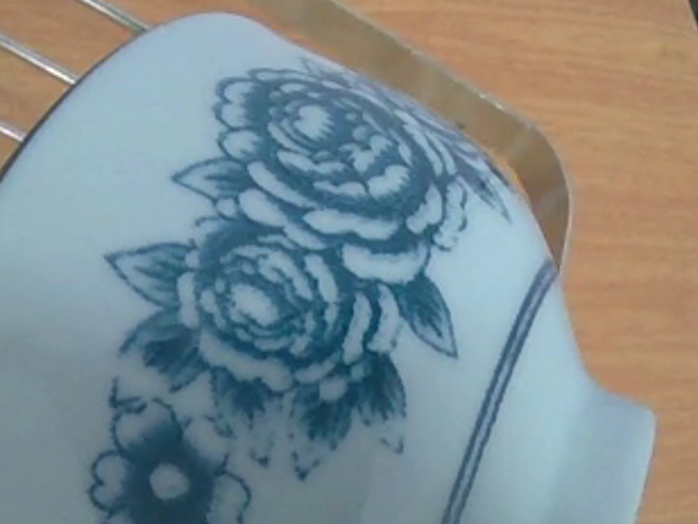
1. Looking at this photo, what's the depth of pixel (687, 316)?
43.1 cm
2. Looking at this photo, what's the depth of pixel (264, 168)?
7.9 cm
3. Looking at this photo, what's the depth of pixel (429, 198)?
8.5 cm
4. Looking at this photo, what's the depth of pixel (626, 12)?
50.2 cm
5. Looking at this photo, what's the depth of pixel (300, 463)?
6.7 cm
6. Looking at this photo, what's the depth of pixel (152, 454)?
6.4 cm
